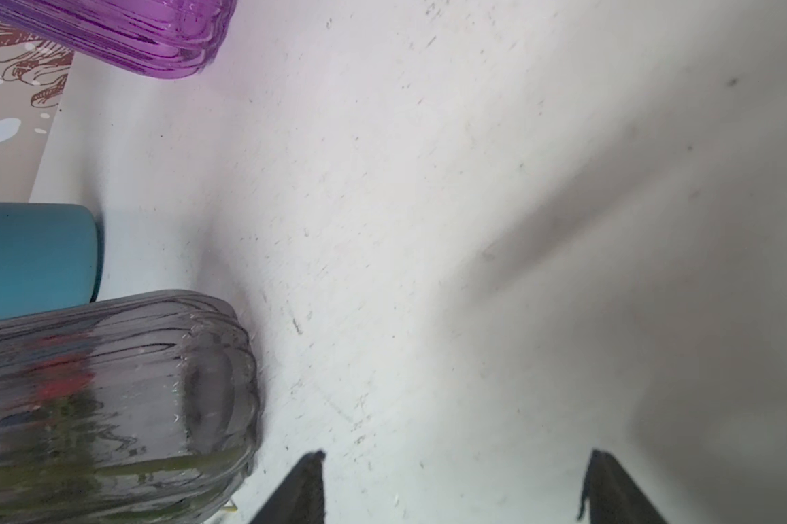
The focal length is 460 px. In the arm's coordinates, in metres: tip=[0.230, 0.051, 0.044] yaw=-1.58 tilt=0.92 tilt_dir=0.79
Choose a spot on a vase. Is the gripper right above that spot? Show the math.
Vase: at (18, 413)
Where the gripper would land: (541, 433)
Gap right in the image ~ -0.173 m
Gap up in the image ~ -0.009 m (measured in the arm's xy plane; from this camera angle, the point appears above the landing spot)
Image right, in the arm's axes = (cos(yaw), sin(yaw)) = (cos(-1.58), sin(-1.58)) = (-0.009, -1.000)
Image up, in the arm's axes = (-sin(yaw), cos(yaw)) = (1.000, -0.009)
Move = gap right * image right + gap up * image up = -0.173 * (-0.009, -1.000) + (-0.009) * (1.000, -0.009) = (-0.007, 0.173) m
Target = tip + move = (0.230, 0.051) + (-0.007, 0.173) = (0.223, 0.224) m
Length of the move = sqrt((-0.007)**2 + 0.173**2) = 0.173 m
Lined up (within 0.02 m)? 0.173 >= 0.02, so no
